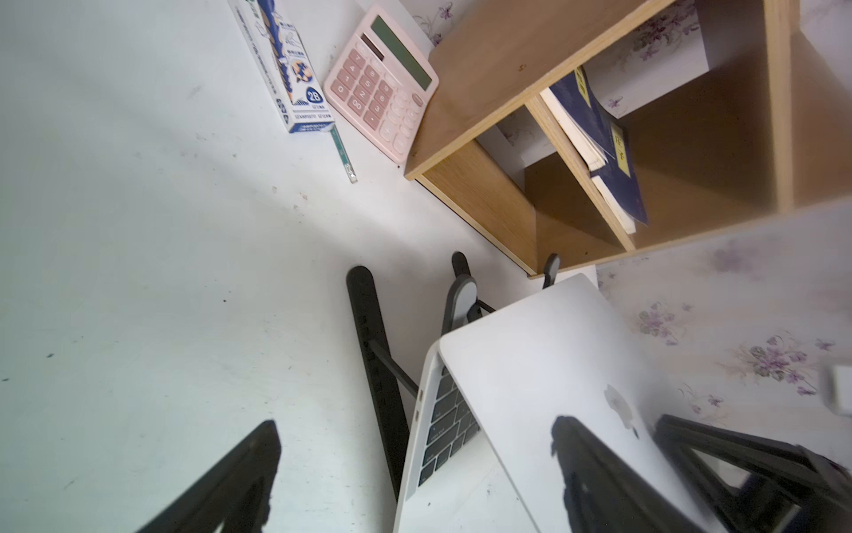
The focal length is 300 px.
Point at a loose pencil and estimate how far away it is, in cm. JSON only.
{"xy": [343, 155], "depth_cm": 32.2}
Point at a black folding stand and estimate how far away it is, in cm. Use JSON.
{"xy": [368, 332], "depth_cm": 28.8}
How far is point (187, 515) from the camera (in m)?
0.061
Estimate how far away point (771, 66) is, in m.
0.239
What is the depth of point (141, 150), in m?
0.207
